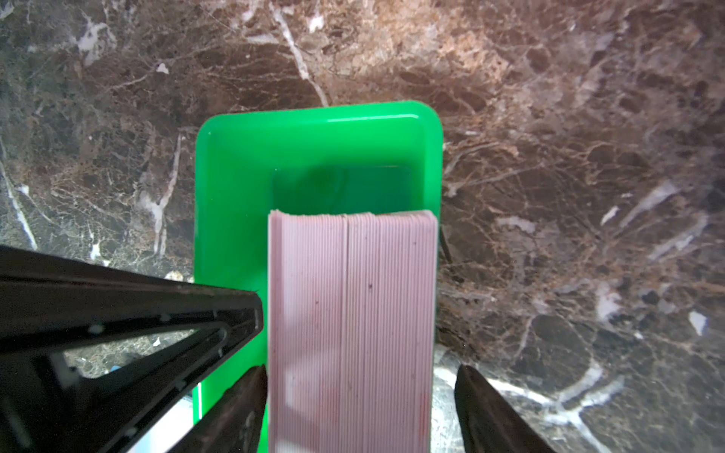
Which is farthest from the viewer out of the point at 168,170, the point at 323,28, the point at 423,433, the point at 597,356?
the point at 168,170

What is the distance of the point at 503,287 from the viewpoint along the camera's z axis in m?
0.12

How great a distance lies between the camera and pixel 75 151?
0.573ft

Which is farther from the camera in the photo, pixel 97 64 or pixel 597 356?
pixel 97 64

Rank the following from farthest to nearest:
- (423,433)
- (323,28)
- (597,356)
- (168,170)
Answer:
1. (168,170)
2. (323,28)
3. (597,356)
4. (423,433)

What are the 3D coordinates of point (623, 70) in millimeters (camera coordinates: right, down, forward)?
(111, -63, 106)

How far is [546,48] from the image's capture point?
112 millimetres

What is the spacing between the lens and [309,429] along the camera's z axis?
3.43 inches

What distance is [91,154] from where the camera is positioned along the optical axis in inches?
6.75

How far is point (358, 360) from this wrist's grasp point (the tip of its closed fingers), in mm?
16

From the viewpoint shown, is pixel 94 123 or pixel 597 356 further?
pixel 94 123

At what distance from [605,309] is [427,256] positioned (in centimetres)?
9.4

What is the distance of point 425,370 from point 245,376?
59 mm

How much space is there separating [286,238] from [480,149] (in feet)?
0.31

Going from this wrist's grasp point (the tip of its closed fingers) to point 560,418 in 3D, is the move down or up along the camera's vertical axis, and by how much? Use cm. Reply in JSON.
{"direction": "down", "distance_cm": 2.6}

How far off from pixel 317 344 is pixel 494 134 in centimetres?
11.3

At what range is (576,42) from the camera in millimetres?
110

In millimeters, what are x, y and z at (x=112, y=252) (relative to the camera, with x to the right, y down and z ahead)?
(-164, 12, 169)

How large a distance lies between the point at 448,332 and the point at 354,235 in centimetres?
7.5

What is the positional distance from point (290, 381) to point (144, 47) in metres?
0.21

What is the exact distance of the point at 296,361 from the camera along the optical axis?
3.44 inches

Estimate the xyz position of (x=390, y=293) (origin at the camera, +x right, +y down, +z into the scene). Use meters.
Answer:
(0.010, 0.018, 0.080)

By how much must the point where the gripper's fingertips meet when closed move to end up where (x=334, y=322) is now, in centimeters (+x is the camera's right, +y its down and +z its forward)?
(-0.9, -2.3, -1.1)

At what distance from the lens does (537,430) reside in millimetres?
115

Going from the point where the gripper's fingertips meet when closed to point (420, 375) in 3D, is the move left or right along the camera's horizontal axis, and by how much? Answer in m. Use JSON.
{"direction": "right", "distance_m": 0.018}

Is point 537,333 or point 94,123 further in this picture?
point 94,123

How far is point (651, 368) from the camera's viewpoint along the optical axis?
105 millimetres
